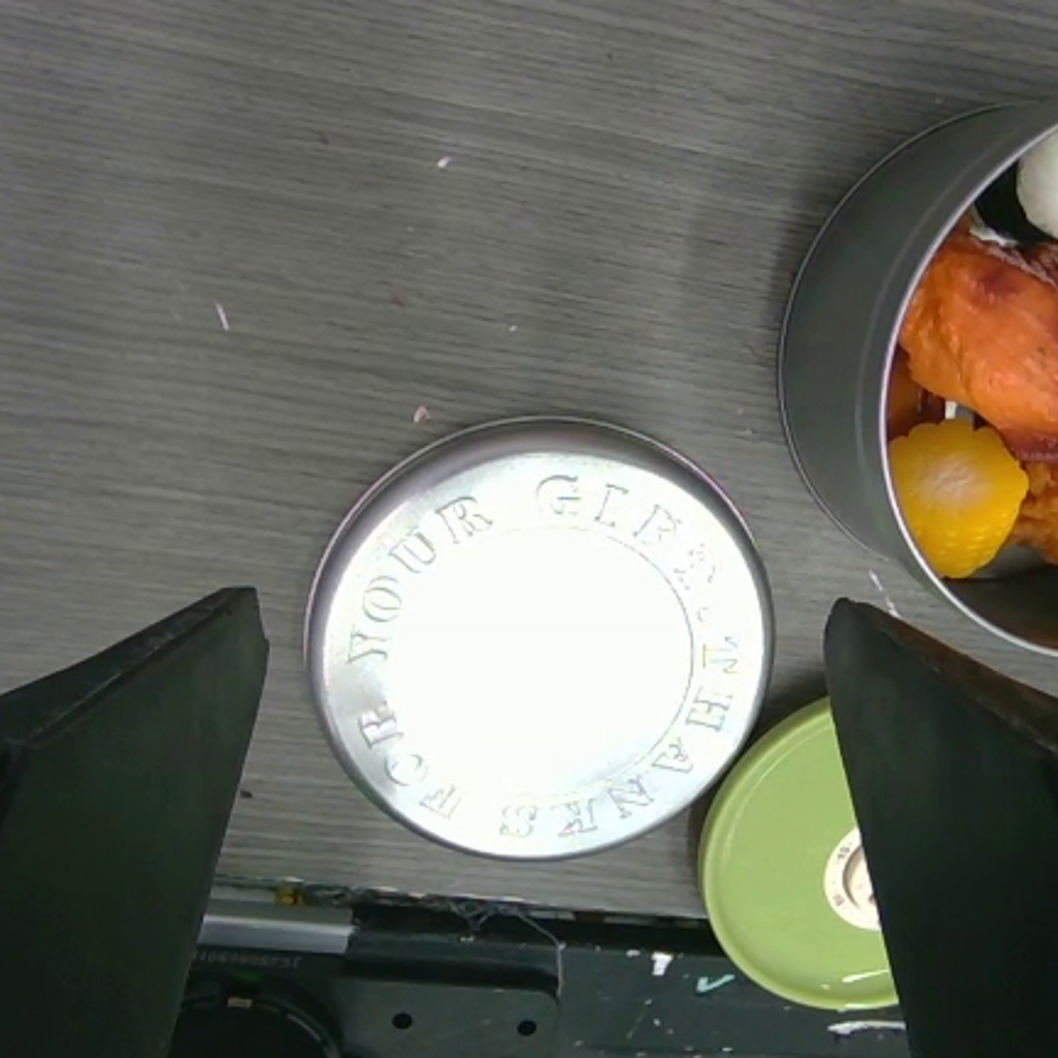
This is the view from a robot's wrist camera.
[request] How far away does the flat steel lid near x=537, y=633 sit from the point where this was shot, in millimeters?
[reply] 265 mm
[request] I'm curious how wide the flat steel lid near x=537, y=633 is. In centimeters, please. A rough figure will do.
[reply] 13 cm
